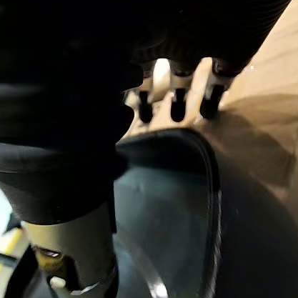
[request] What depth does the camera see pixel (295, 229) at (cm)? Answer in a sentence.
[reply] Relative to the camera, pixel (295, 229) sits at a depth of 8.4 centimeters.
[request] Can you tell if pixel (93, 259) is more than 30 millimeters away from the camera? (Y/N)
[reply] Y
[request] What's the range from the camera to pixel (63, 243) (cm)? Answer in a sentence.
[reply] From the viewpoint of this photo, pixel (63, 243) is 7.1 centimeters away.
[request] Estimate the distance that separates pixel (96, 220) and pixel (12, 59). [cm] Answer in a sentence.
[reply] Pixel (96, 220) and pixel (12, 59) sit about 5.2 centimeters from each other.
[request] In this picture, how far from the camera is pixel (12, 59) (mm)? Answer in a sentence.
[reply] Pixel (12, 59) has a depth from the camera of 46 millimeters.
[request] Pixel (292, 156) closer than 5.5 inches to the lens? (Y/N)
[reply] Y
